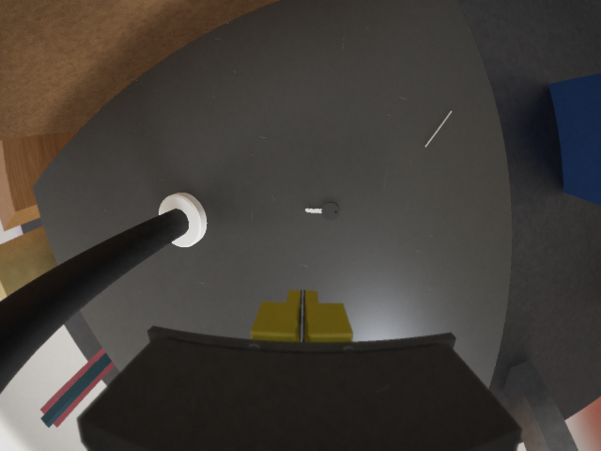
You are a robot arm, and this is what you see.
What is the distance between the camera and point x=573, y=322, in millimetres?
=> 1195mm.
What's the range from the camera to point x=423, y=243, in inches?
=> 13.4in.
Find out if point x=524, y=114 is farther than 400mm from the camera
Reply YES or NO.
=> YES.
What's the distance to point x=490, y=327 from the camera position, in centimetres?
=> 36.0cm.
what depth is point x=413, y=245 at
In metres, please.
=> 0.345m.
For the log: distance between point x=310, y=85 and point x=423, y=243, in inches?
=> 10.7in.
